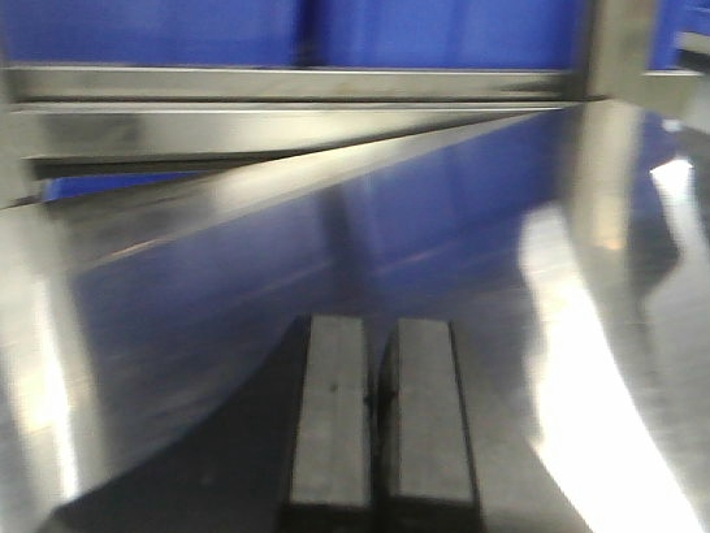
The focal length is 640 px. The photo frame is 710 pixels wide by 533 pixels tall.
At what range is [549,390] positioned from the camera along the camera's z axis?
1.005ft

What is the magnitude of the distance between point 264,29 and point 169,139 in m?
0.186

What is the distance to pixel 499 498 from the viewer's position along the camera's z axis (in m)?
0.071

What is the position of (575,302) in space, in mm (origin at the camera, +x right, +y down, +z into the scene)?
(121, 19, 355)

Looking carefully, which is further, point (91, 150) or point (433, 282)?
point (91, 150)

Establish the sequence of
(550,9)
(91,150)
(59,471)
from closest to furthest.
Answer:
1. (59,471)
2. (91,150)
3. (550,9)

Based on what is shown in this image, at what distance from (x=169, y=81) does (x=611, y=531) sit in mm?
482

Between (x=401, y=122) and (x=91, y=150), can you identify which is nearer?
(x=91, y=150)

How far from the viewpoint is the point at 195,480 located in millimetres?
69

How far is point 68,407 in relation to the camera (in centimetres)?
30.3

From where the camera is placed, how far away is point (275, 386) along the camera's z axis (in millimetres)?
90

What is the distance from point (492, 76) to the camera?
0.657m

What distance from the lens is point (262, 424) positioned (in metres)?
0.081

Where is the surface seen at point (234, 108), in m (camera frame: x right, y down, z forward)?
(-0.106, -0.140, 0.564)

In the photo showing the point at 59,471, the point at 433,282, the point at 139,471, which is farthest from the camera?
the point at 433,282

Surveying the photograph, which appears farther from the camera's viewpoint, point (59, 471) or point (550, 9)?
point (550, 9)

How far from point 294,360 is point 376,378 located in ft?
0.071

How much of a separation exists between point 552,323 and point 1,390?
27.4 centimetres

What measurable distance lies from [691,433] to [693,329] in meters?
0.074

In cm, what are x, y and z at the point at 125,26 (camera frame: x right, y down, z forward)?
(-22.0, -23.1, 61.2)

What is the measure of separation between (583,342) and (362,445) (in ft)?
0.909

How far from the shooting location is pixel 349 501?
7.0 centimetres

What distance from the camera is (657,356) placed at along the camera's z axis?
12.44 inches
